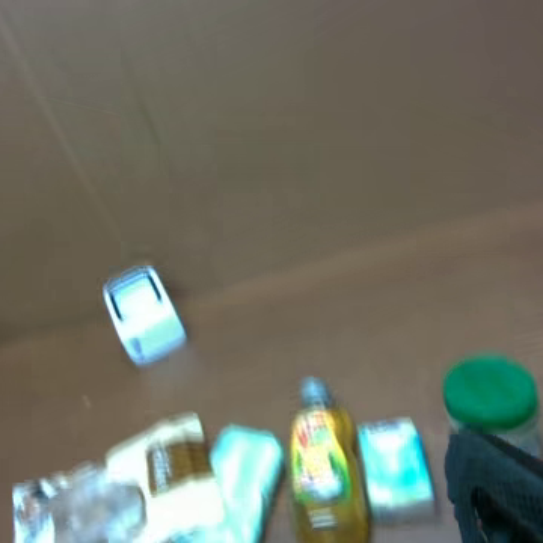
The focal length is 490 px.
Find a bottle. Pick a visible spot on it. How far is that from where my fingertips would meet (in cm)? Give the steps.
Where the fingertips would meet: at (211, 449), depth ≈ 9.5 cm
Bottle: at (326, 472), depth ≈ 41.6 cm
Ahead = object depth − fingertip depth = 41.6 − 9.5 = 32.1 cm
Right of the fingertips ≈ 9.7 cm
Down from the fingertips ≈ 13.9 cm
Distance = √(ahead² + right² + down²) = √(32.1² + 9.7² + 13.9²) = 36.3 cm
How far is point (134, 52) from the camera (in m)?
0.669
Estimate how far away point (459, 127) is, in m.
0.671
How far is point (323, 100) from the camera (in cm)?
67.4
